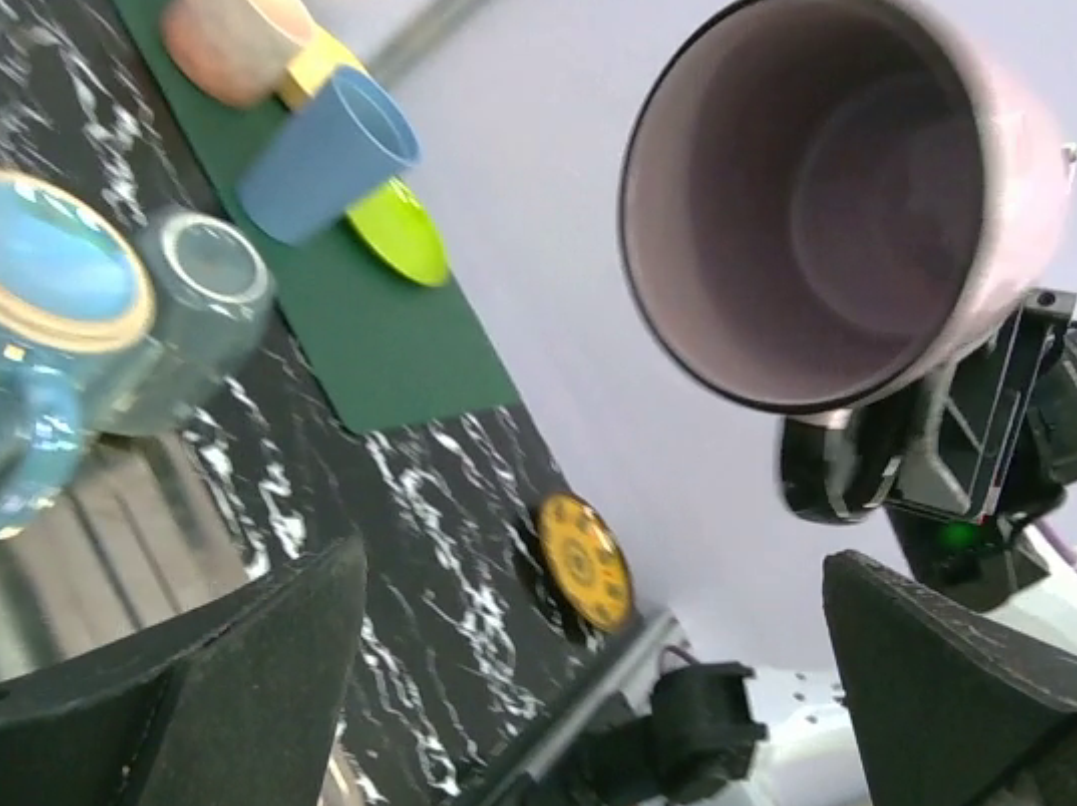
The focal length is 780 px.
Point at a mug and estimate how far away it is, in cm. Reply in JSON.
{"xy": [57, 295], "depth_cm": 29.3}
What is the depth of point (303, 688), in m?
0.117
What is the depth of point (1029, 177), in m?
0.148
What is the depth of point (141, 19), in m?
0.611
